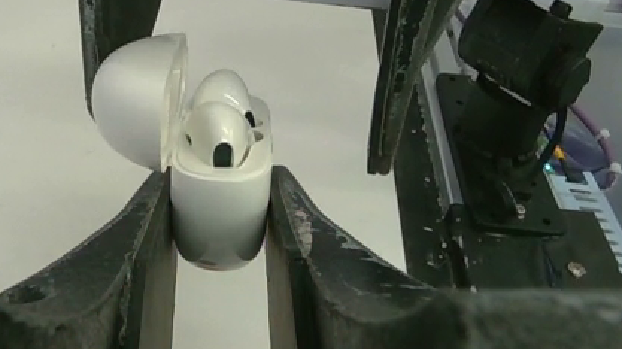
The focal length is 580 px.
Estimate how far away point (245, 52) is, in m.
0.61
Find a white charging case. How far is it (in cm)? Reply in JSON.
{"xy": [218, 203], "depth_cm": 10.9}
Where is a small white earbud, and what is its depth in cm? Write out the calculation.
Location: (218, 133)
Edges: (186, 119), (248, 149)
Size in pixels = √((248 − 186)² + (149 − 119)²) = 69 px
True size ≈ 1.4 cm
Distance = focal length × true size / size in pixels = 580 × 1.4 / 69 = 11.8 cm
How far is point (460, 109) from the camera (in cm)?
53.5
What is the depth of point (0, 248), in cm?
40.2
